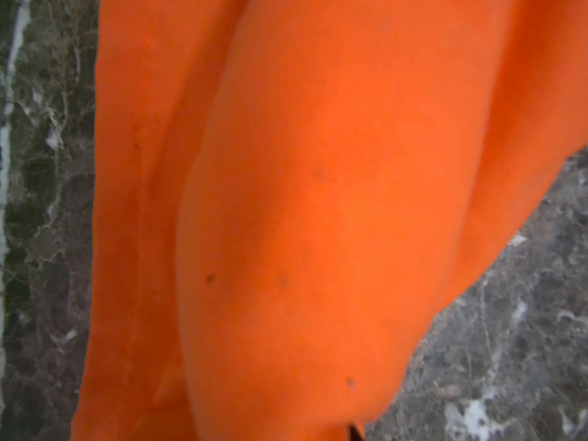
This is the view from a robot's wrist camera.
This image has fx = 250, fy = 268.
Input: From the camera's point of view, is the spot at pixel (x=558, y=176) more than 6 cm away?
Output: Yes
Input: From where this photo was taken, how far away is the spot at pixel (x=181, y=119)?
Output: 10.3 cm
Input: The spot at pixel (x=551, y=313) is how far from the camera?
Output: 12.1 cm
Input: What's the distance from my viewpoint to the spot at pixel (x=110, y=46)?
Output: 10.4 cm
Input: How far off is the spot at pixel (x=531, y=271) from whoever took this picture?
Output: 11.9 cm
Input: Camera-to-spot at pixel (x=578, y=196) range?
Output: 11.5 cm
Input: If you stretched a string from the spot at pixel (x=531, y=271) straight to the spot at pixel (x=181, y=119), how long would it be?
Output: 17.2 cm
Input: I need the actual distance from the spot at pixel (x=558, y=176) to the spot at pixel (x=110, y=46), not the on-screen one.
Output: 20.5 cm
